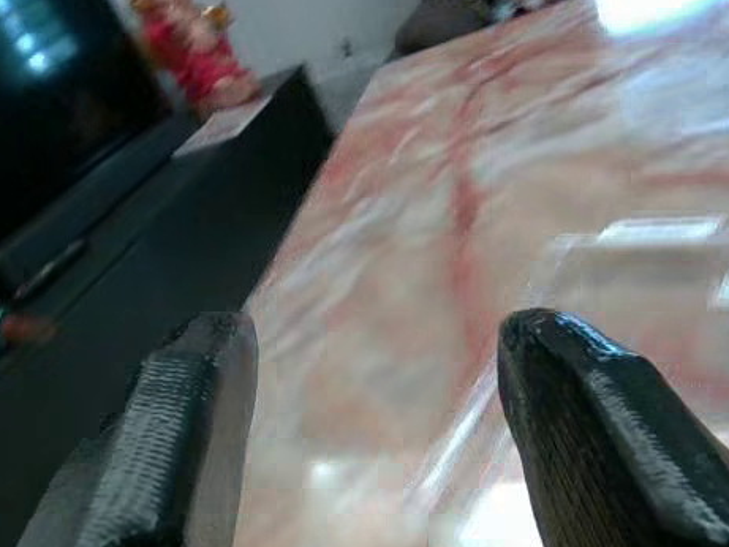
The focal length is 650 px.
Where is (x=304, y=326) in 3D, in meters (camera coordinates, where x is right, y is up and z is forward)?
(-0.037, -0.033, 0.392)

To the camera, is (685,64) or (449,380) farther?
(685,64)

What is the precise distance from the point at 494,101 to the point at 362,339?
1.091 ft

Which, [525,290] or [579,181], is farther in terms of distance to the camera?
[579,181]

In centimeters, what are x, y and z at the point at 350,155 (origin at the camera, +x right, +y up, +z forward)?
(-1.4, 11.3, 61.9)

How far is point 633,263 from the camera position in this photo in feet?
1.06

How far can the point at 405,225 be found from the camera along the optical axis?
454 mm

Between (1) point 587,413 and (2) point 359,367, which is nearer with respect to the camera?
(1) point 587,413

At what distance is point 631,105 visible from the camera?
0.48 meters

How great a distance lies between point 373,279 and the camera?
40.9 cm

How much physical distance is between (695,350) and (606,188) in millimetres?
155

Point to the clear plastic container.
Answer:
[682,310]

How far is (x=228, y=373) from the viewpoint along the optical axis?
0.07 meters

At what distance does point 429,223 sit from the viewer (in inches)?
17.46

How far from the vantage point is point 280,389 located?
34.6cm

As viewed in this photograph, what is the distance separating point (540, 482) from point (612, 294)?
0.24 meters

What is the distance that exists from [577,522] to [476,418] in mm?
206

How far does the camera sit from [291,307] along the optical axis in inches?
16.40
